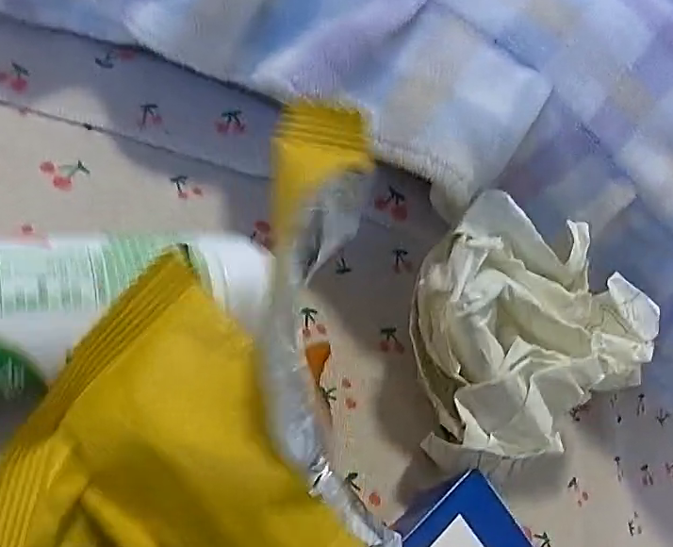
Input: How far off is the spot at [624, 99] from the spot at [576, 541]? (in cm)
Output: It's about 16.0 cm.
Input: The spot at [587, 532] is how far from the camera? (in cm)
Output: Approximately 19.6 cm.
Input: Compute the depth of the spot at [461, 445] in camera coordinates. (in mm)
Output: Roughly 152 mm from the viewpoint.
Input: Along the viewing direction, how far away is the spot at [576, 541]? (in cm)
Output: Roughly 19.0 cm from the viewpoint.
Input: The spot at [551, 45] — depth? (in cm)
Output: It's 17.1 cm away.
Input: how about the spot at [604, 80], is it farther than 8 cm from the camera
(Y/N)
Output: Y
